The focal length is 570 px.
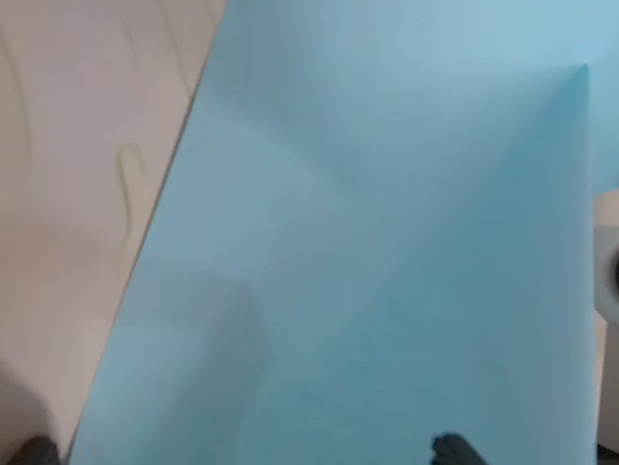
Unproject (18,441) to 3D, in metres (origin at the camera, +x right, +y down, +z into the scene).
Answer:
(-0.044, 0.029, 0.087)

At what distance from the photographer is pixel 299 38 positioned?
3.86 inches

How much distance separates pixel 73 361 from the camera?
0.09m

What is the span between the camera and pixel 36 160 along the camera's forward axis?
7.2 centimetres

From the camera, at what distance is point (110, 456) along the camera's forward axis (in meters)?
0.10

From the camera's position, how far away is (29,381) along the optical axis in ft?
0.27

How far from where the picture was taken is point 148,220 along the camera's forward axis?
90 mm

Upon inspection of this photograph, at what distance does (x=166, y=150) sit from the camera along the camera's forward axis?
0.09 metres

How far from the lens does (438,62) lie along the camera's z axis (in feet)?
0.40

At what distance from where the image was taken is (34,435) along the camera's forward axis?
0.09 meters
